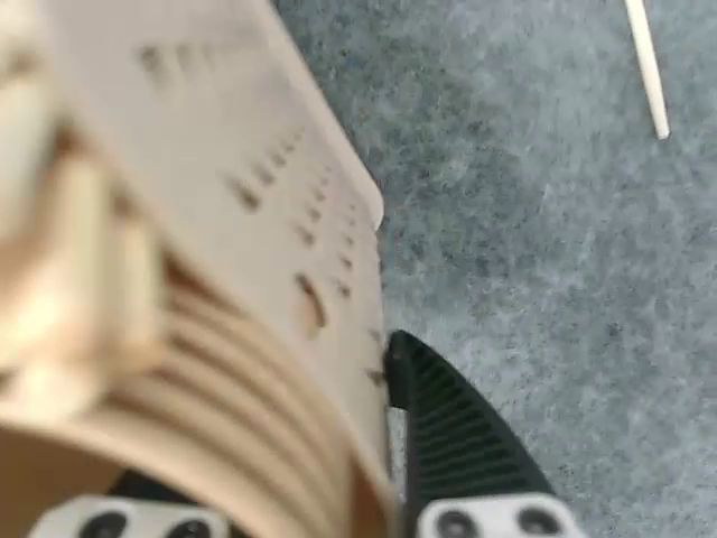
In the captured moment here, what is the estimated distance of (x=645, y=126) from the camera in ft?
0.707

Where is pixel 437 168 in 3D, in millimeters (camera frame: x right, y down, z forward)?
(36, -42, 221)

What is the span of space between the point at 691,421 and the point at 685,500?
55 millimetres

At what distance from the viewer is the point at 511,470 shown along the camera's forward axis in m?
0.086

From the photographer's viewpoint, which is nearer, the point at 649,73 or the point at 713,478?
the point at 649,73

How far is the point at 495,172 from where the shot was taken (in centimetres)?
22.2

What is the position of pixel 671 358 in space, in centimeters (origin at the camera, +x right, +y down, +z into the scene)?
(15.7, 4.6, 25.3)

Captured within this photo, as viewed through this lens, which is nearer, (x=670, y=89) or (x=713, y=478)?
(x=670, y=89)

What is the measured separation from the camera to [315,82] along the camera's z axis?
208 mm

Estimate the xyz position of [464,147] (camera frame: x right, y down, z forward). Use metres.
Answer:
(0.047, -0.050, 0.219)

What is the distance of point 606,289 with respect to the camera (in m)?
0.239

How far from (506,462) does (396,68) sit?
167mm

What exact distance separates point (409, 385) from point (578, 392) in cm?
18.1

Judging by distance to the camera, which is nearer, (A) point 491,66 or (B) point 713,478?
(A) point 491,66

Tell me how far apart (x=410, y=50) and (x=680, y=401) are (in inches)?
8.65

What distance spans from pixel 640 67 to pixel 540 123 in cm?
4.4

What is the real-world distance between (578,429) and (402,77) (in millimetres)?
197

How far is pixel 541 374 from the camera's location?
0.254 m

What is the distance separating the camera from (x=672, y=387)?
25.8cm

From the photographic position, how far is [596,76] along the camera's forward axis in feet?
0.692

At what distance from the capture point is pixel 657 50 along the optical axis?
20.7cm
